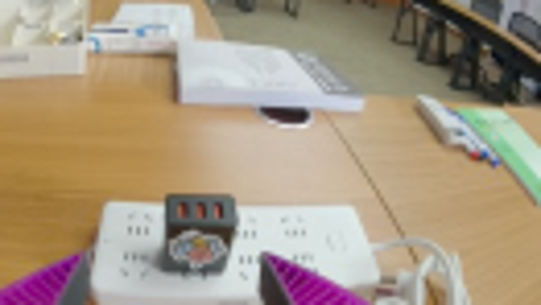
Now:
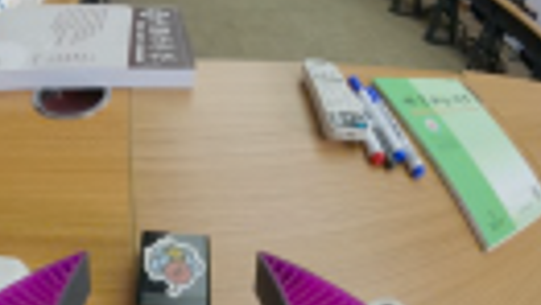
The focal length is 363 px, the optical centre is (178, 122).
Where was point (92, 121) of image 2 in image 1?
[314, 132]
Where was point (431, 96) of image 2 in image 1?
[490, 120]
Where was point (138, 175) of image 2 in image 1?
[362, 162]
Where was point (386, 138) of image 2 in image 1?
[476, 144]
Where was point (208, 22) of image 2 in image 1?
hidden
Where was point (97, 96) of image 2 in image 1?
[301, 114]
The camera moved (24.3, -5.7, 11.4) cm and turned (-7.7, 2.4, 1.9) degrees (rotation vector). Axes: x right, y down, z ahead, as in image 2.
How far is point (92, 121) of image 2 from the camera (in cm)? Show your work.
Same point in image 1: (314, 132)
Lens distortion: too large to triangulate
Estimated depth ≈ 35.0 cm
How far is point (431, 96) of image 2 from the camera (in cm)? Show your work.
Same point in image 1: (490, 120)
Lens distortion: too large to triangulate
Estimated depth ≈ 41.8 cm
